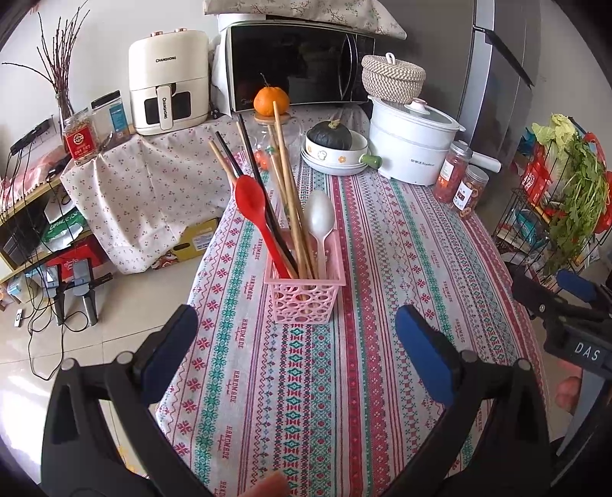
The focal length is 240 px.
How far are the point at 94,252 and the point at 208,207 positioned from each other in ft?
1.640

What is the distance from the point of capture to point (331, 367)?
0.805ft

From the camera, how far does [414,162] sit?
464 millimetres

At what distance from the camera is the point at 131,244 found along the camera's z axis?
559mm

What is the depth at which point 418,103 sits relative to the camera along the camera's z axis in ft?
1.426

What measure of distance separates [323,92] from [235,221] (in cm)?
48.4

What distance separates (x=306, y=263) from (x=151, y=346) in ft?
0.647

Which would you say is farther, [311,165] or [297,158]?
[297,158]

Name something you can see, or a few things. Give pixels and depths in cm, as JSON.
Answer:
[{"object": "tablecloth", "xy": [402, 267], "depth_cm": 35.2}, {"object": "microwave", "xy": [298, 64], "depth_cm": 50.2}, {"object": "pink utensil basket", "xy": [303, 290], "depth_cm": 22.9}, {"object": "bowl", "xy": [329, 155], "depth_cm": 48.1}, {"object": "white pot", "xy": [411, 147], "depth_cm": 44.2}]

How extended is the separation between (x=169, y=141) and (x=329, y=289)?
575mm

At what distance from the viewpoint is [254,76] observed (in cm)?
47.7

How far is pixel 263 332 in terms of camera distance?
27.6 centimetres

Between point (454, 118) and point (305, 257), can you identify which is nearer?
point (305, 257)

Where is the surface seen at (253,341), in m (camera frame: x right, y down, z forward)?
(-0.051, 0.123, 0.267)

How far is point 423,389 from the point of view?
214 millimetres

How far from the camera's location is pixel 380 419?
195 mm

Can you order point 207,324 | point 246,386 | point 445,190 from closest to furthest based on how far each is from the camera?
point 246,386 < point 207,324 < point 445,190

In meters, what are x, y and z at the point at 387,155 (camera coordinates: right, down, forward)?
(0.214, -0.199, 0.496)
